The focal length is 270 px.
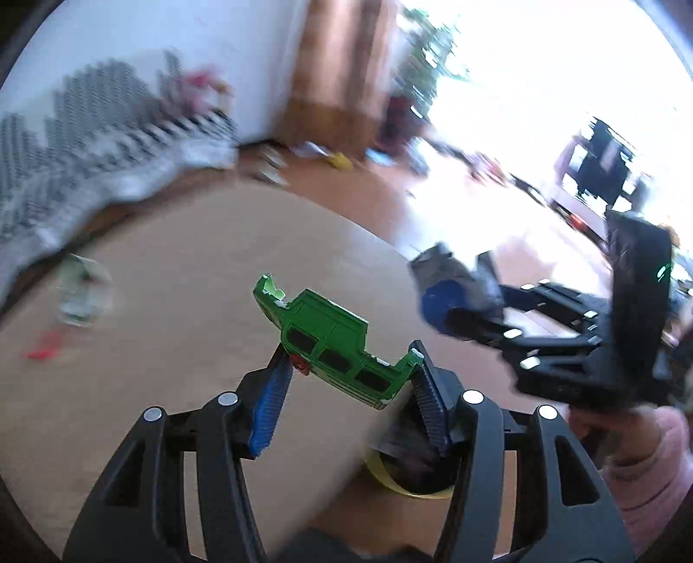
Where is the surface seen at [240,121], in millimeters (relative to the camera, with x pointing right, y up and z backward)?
(-811, 1211, -1635)

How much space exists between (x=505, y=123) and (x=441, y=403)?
10.707ft

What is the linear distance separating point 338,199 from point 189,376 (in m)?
1.383

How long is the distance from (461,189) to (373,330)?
216.8 centimetres

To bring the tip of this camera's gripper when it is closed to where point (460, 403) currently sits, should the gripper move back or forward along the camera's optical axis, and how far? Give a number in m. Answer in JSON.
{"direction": "back", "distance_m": 0.057}

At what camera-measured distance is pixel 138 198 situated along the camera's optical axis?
70.4 centimetres

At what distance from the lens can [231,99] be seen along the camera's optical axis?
893 mm

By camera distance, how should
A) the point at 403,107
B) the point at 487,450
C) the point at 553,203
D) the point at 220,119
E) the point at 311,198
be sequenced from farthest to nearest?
1. the point at 553,203
2. the point at 403,107
3. the point at 311,198
4. the point at 220,119
5. the point at 487,450

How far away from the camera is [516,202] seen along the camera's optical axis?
2239mm

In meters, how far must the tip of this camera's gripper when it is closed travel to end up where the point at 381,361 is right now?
0.039

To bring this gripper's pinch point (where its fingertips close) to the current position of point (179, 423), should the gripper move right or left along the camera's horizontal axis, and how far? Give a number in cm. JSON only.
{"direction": "left", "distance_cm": 5.5}

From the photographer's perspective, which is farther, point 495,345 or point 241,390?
point 495,345

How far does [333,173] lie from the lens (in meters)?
1.764

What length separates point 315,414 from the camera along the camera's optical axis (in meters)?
0.230

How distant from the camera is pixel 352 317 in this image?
0.100 m

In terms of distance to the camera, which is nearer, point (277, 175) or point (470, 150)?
point (277, 175)

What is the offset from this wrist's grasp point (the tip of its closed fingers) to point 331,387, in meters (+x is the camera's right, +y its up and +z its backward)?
(-0.016, -0.072, -0.123)

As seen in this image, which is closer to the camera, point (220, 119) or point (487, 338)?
point (487, 338)

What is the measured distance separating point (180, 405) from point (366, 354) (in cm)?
21.9

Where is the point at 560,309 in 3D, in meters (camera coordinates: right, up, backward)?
(0.166, -0.022, -0.159)

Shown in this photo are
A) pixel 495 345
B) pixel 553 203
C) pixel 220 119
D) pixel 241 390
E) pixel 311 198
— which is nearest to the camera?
pixel 241 390

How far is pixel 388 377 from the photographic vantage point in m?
0.093

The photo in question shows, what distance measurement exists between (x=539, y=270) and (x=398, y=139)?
64.53 inches

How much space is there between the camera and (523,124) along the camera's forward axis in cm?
209.0

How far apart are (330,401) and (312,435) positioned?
40 millimetres

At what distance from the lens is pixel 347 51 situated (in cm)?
141.4

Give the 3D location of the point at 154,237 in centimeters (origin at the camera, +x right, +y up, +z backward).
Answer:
(-32.7, 7.4, -36.2)
